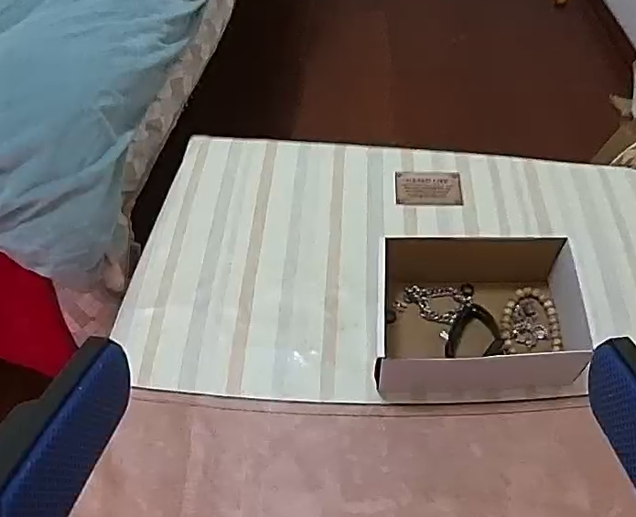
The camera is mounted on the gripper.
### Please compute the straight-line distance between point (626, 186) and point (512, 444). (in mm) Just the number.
360

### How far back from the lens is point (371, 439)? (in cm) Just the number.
45.9

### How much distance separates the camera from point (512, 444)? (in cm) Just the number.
44.5

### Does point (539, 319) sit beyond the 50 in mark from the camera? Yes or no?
no

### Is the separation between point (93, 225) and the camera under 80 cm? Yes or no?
yes

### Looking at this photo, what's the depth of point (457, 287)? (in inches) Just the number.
21.3

